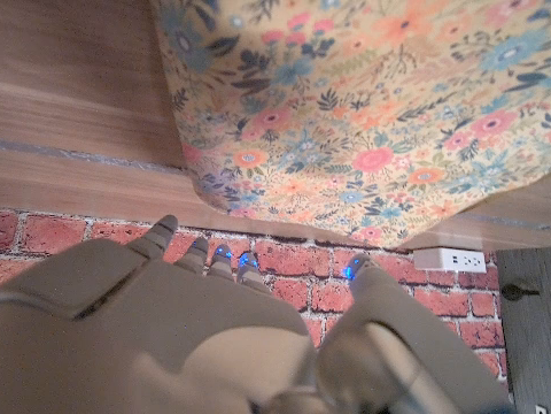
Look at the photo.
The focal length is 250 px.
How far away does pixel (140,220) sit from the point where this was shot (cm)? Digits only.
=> 42.8
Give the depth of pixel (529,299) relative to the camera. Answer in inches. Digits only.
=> 64.6
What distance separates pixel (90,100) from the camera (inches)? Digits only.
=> 5.5
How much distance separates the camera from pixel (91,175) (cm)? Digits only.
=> 24.2
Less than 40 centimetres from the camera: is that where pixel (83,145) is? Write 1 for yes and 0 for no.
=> 1
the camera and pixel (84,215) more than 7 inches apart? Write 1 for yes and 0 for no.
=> 1
